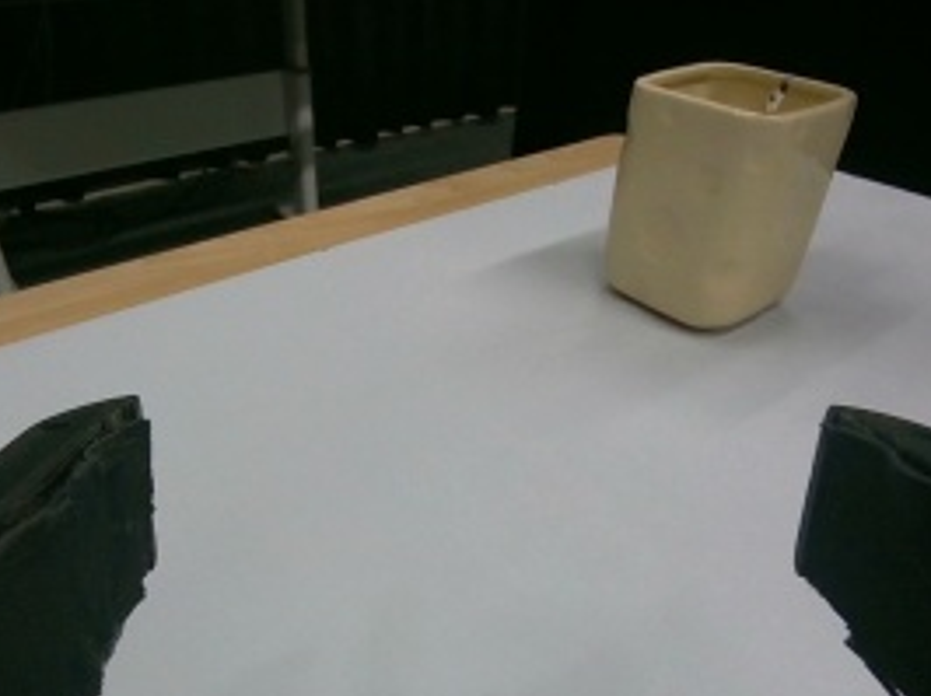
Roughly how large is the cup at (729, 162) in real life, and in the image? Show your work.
True size ≈ 13.9 cm
Opposite edges: (695, 326), (750, 69)
Apparent size = √((750 − 695)² + (326 − 69)²) = 263 px
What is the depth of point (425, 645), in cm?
23.7
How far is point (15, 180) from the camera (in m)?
1.575
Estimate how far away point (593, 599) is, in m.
0.253
